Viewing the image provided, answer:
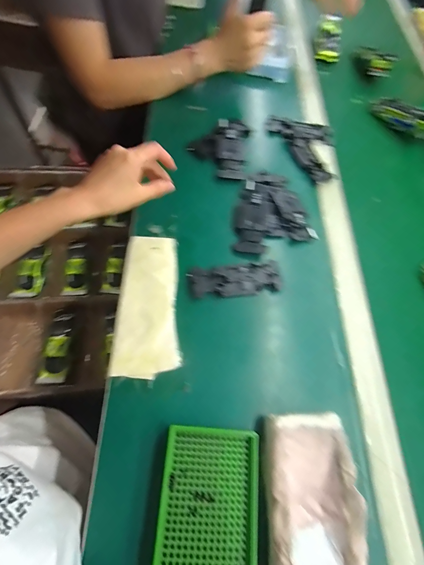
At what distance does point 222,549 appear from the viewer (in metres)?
0.266

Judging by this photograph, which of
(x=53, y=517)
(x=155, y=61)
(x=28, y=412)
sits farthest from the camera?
(x=155, y=61)

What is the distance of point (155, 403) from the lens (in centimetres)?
32.6

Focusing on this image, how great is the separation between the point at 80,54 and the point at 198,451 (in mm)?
590

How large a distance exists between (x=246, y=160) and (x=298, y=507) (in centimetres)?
47.4

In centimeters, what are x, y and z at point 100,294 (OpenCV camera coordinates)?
(-20.1, 2.2, 52.0)

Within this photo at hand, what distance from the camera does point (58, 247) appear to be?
0.564 metres

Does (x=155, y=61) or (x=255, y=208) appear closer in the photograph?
(x=255, y=208)

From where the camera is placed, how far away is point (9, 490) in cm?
19.8

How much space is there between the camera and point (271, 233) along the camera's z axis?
434 mm

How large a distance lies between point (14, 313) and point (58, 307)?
8.0cm

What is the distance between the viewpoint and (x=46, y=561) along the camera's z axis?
7.66 inches

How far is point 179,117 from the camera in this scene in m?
0.595

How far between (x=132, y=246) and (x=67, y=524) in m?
0.299

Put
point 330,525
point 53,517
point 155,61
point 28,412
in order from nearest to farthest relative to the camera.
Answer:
1. point 53,517
2. point 330,525
3. point 28,412
4. point 155,61

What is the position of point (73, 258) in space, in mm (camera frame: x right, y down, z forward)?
(-262, -46, 547)

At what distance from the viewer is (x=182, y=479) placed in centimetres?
28.6

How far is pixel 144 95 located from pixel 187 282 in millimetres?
383

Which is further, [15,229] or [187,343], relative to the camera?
[187,343]

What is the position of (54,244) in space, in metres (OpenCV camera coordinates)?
(-0.307, -0.075, 0.564)

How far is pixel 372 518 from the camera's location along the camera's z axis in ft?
1.014

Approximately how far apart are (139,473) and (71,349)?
0.842ft

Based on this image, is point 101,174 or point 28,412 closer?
point 101,174
